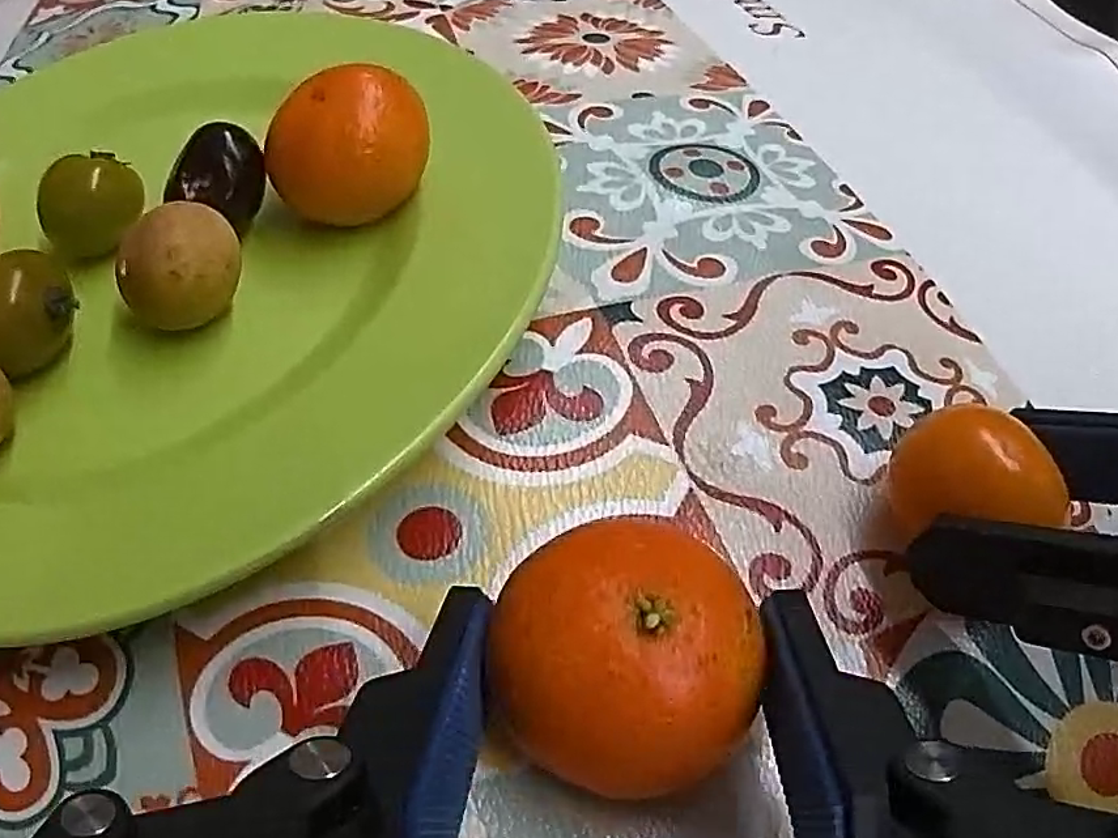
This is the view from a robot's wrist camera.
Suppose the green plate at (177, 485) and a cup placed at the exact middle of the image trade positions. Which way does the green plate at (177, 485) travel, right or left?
Right
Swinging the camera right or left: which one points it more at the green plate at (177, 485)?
Left
